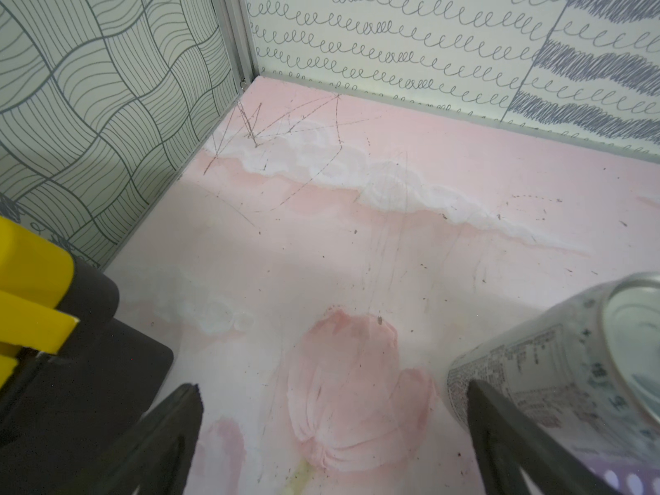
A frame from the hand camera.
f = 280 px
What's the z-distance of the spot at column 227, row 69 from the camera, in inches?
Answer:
17.0 in
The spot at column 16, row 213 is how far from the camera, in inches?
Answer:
9.1 in
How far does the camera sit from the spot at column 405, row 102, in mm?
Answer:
408 mm
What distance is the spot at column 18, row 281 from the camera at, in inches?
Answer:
3.8 in
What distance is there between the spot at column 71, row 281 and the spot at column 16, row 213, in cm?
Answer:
19.5 cm
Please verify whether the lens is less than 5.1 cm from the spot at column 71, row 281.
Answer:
nope
